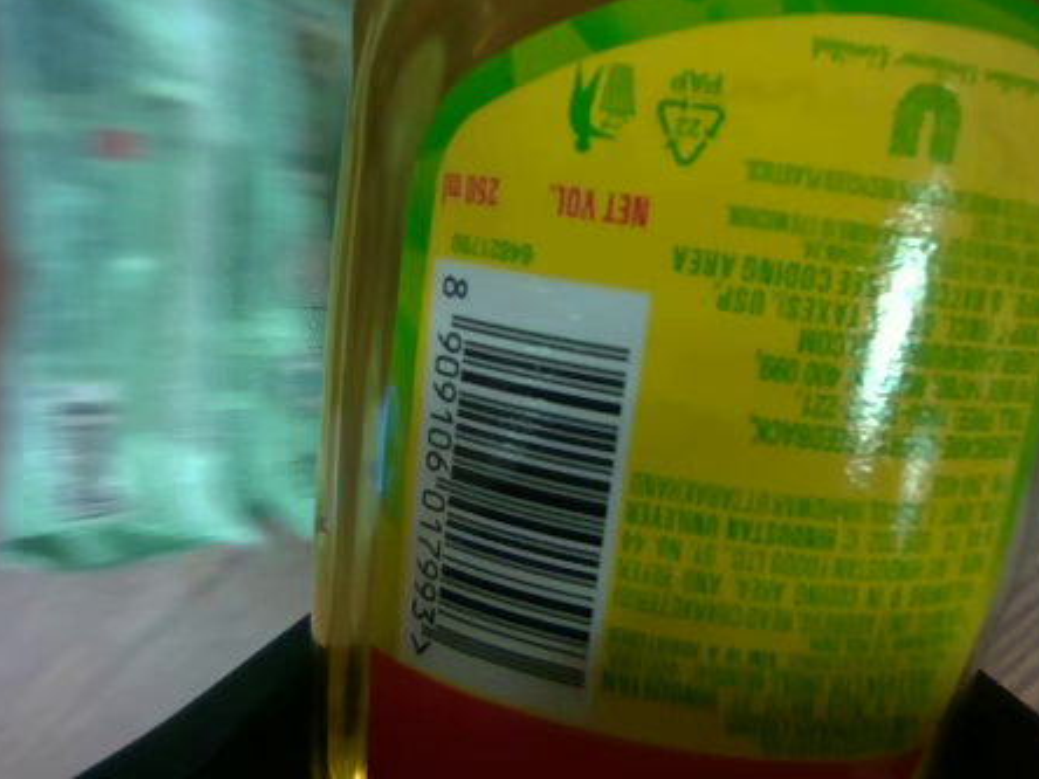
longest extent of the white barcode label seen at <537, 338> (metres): 0.03
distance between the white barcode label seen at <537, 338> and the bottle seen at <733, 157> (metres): 0.02
